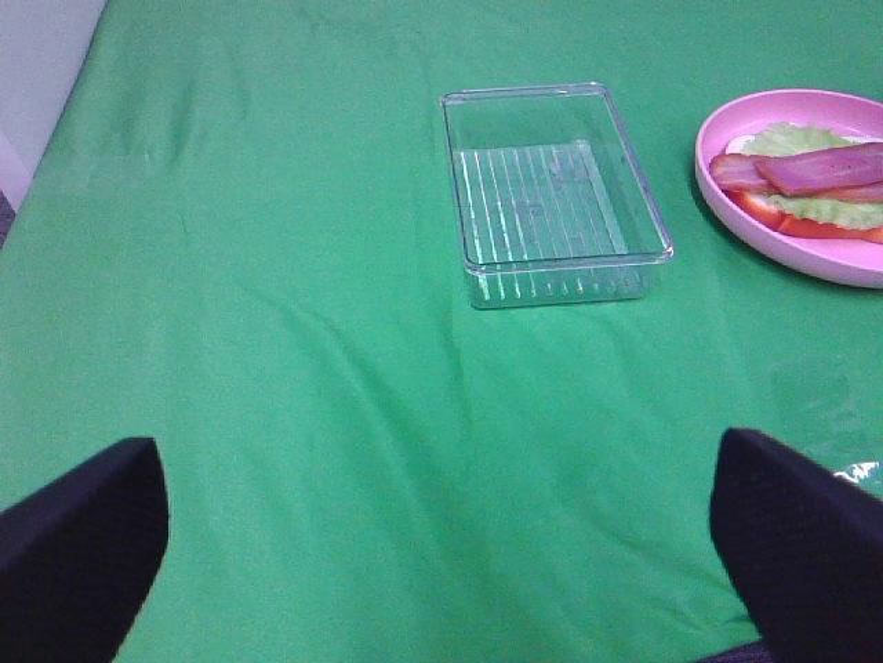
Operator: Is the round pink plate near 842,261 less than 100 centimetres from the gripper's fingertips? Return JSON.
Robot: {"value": true}
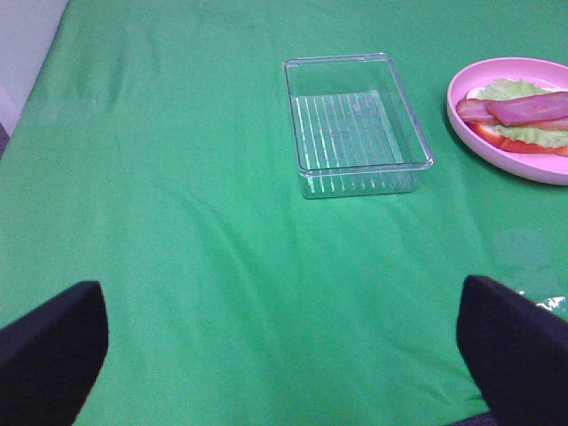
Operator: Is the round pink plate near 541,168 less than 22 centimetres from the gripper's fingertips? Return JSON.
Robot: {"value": false}
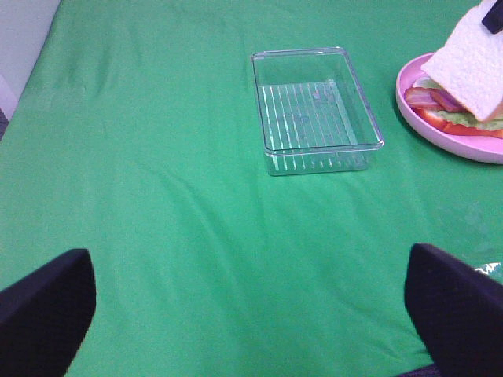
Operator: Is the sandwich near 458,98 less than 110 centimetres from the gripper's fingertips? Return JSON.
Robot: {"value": true}
